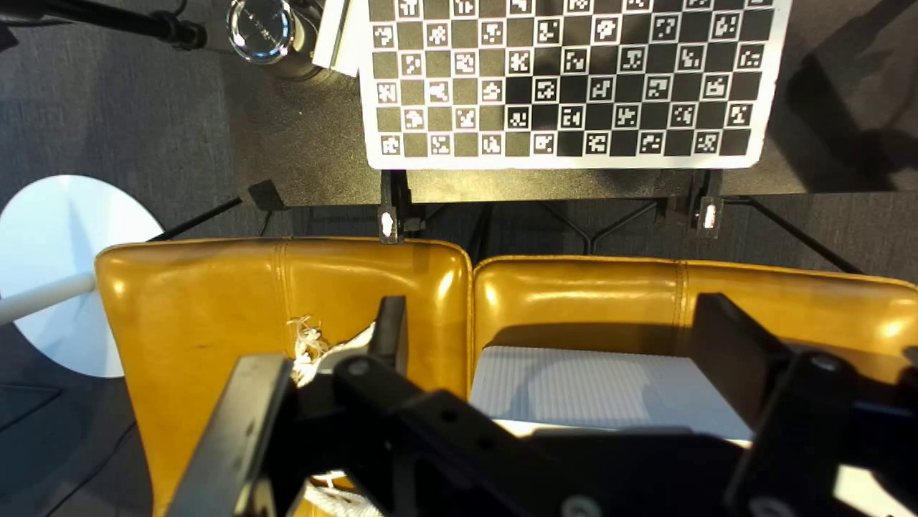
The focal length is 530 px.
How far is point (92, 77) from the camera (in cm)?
140.0
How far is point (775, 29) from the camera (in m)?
0.350
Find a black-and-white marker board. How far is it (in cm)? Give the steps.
Pixel: (574, 103)
Opposite edges: (359, 85), (775, 85)
Span in pixels = 775 - 359 = 416 px
Physical span ≈ 29.5 cm
Distance = focal length * physical span / span in pixels = 530 * 29.5 / 416 = 37.6 cm
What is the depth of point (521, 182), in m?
0.484
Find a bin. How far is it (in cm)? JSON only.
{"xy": [574, 385], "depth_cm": 48.6}
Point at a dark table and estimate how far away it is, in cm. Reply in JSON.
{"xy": [309, 143], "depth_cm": 50.3}
